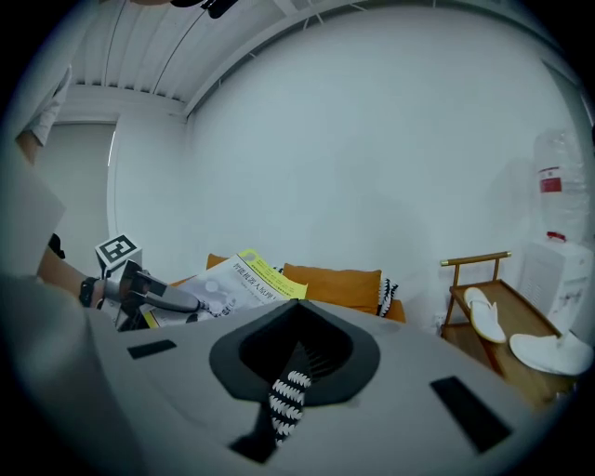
The surface at x=257, y=140 vs the surface at x=359, y=107: is the first one nearer the camera? Return JSON. -> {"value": false}
In this picture, how far from the camera is the surface at x=377, y=195 (cm)? Return JSON. -> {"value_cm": 57.7}
Estimate the camera's range to the surface at x=322, y=284. Report lengths in cm. Return JSON. -> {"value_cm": 63.0}
Need the farther of the surface at x=169, y=219 and the surface at x=336, y=267 from the camera. Return JSON. -> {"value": "surface at x=169, y=219"}
please estimate depth for the surface at x=314, y=297
Report lengths in cm. Return JSON. -> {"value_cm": 62.0}
Kindly provide the distance between the surface at x=322, y=284 and the surface at x=314, y=297. Report lengths in cm. Return JSON. -> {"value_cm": 7.1}
